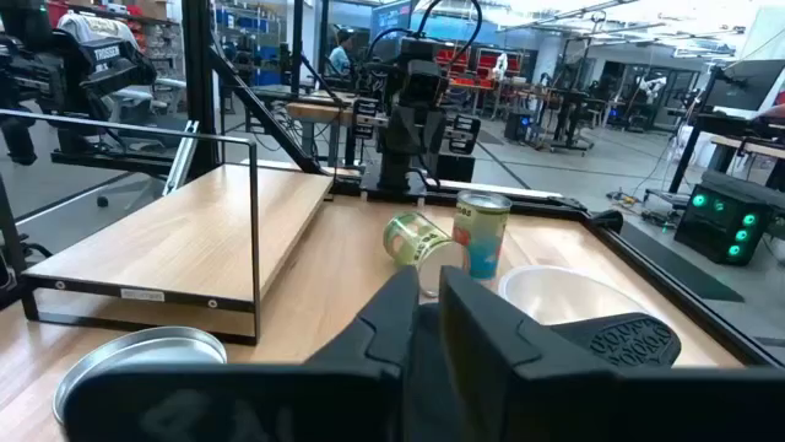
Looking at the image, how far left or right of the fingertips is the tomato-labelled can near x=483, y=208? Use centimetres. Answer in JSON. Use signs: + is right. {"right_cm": 9.9}
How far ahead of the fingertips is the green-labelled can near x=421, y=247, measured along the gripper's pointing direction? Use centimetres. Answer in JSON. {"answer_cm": 29.4}
